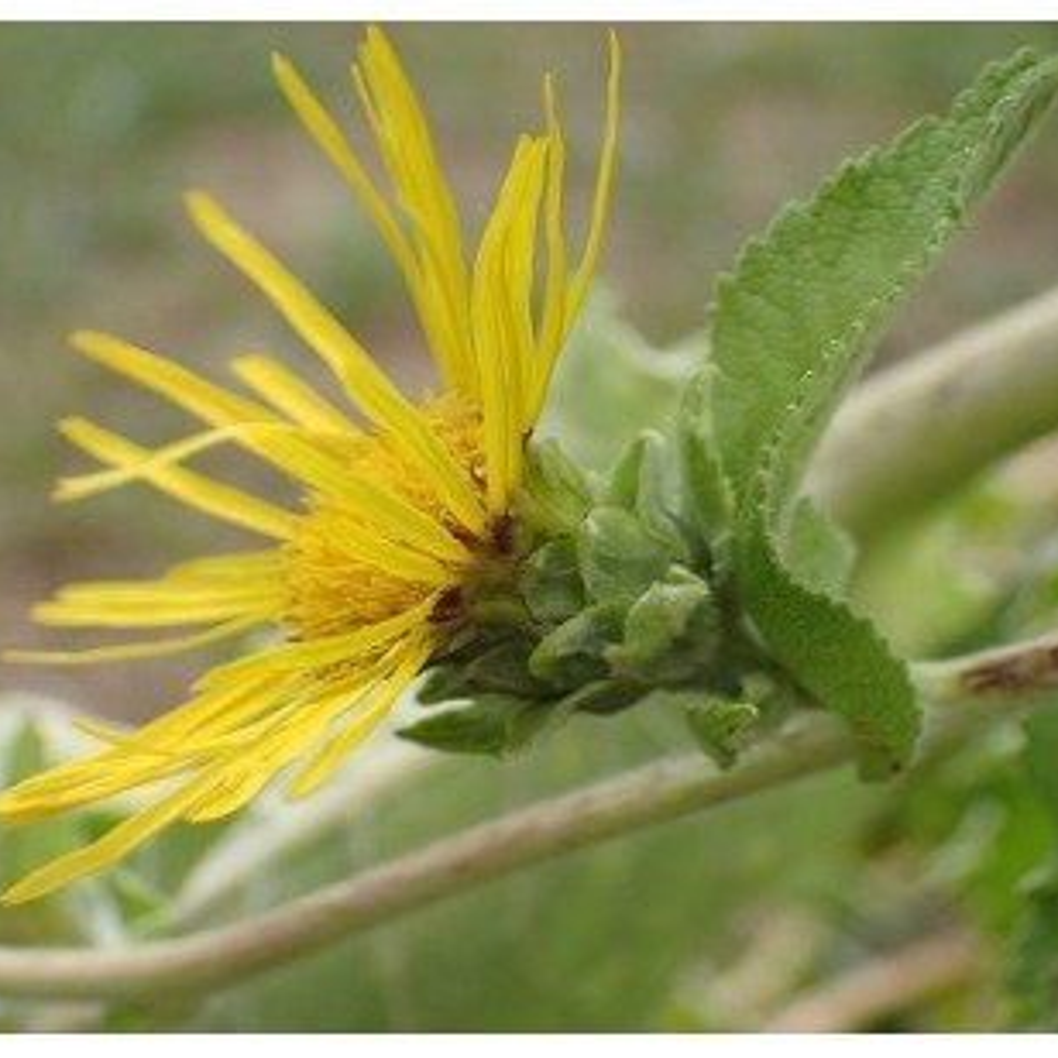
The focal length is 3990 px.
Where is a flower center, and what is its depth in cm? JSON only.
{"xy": [348, 530], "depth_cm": 26.4}
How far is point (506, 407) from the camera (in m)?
0.27
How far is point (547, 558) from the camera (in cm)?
27.0
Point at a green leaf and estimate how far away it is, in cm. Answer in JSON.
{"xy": [822, 355], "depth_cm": 26.9}
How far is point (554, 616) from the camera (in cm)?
27.0
